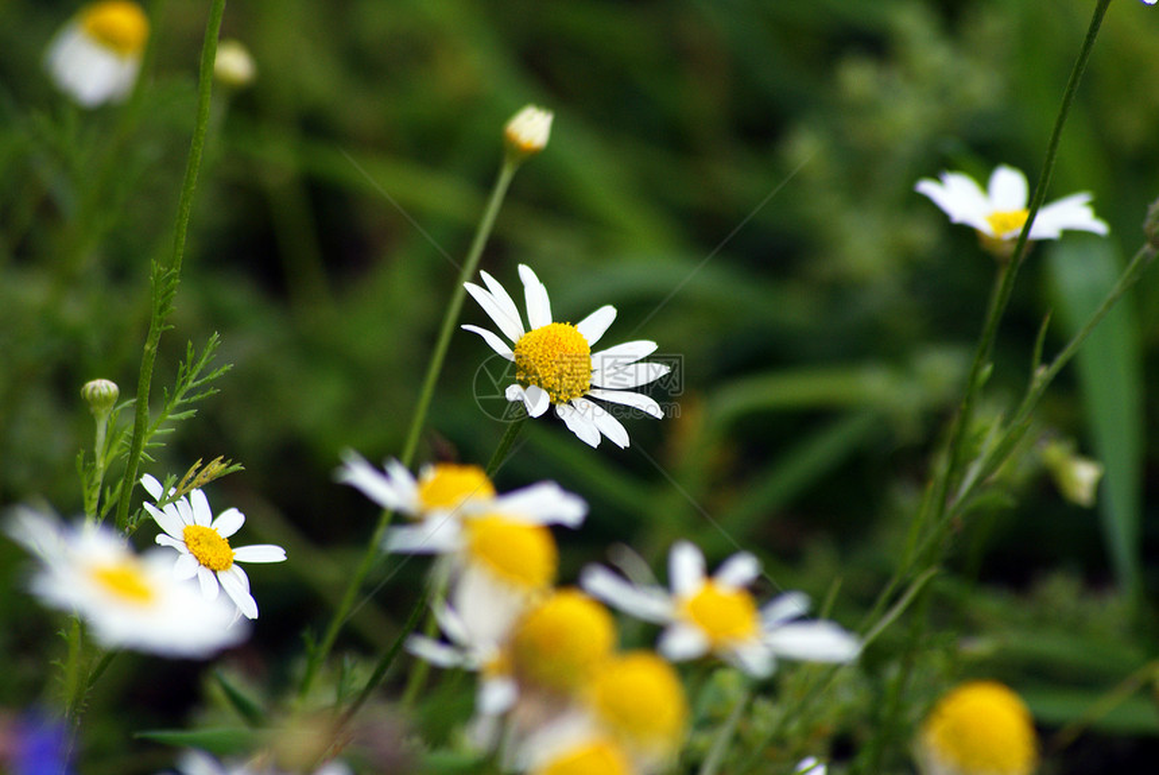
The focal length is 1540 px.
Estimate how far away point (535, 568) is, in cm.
13.2
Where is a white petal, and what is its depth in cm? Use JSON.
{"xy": [542, 504], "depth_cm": 15.2}
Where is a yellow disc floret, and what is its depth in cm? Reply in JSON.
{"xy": [562, 642], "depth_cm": 12.6}
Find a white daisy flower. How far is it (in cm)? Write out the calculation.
Position in the image: (723, 613)
Edges: (582, 576), (857, 651)
Span in pixels = √((857 − 582)² + (651 − 576)²) = 285 px
True span ≈ 3.0 cm
Distance from the camera = focal length × true span / span in pixels = 1540 × 3.0 / 285 = 16.2 cm
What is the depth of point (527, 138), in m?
0.20
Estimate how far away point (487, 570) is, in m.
0.13
